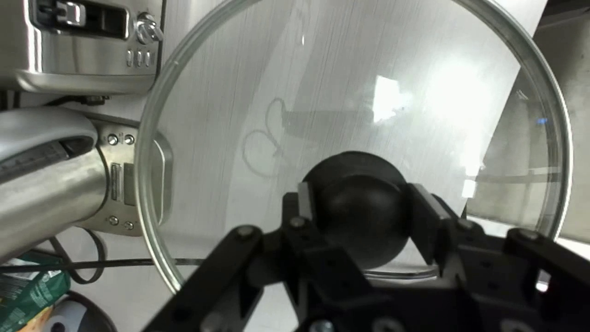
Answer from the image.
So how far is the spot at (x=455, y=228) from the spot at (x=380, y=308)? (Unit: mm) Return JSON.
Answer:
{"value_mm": 60}
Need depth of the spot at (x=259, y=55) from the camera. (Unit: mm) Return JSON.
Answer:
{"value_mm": 426}
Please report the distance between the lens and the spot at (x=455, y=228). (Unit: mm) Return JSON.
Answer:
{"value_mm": 123}
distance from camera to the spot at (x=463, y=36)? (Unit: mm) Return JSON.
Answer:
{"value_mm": 382}
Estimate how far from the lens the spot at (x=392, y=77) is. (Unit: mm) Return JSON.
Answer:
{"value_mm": 407}
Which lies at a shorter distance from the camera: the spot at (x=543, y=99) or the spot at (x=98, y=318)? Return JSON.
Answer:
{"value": "spot at (x=543, y=99)"}
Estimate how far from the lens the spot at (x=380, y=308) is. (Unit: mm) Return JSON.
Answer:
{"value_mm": 78}
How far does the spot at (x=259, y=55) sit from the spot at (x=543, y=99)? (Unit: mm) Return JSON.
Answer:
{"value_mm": 314}
